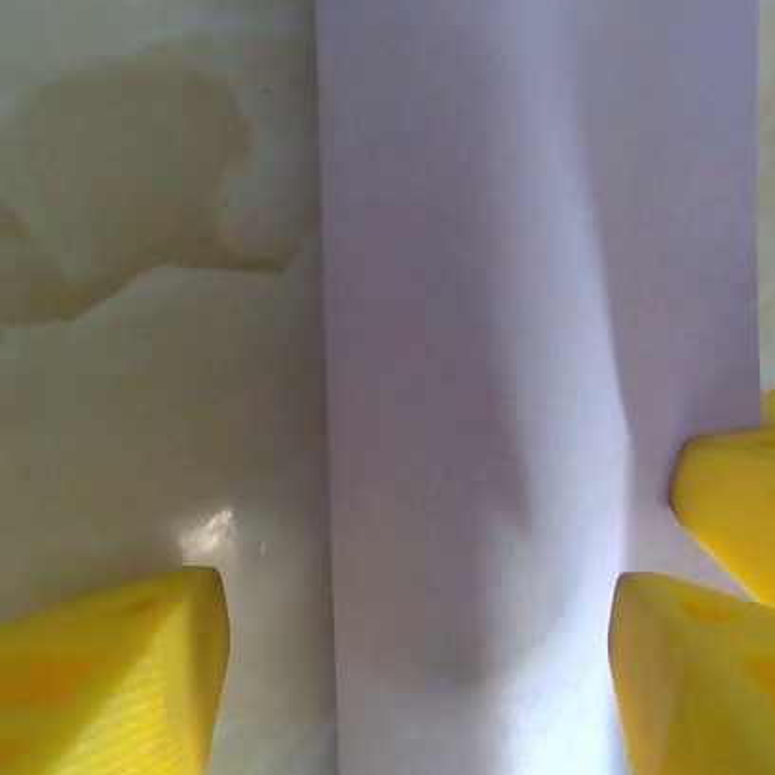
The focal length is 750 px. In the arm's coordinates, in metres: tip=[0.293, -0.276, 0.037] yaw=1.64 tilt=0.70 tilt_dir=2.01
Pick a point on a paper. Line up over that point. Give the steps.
Paper: pixel (536, 35)
Where the gripper would land: (328, 540)
Error right in the picture ≈ 0.027 m
Error up in the picture ≈ 0.072 m
Picture right, in the arm's axes = (cos(yaw), sin(yaw)) = (cos(1.64), sin(1.64)) = (-0.069, 0.998)
Picture up, in the arm's axes = (-sin(yaw), cos(yaw)) = (-0.998, -0.069)
Move = error right * picture right + error up * picture up = 0.027 * (-0.069, 0.998) + 0.072 * (-0.998, -0.069) = (-0.074, 0.022) m
New position = tip + move = (0.293, -0.276) + (-0.074, 0.022) = (0.219, -0.254) m
Distance to move = sqrt((-0.074)^2 + 0.022^2) = 0.077 m
Lined up already (within 0.02 m)? 0.077 >= 0.02, so no
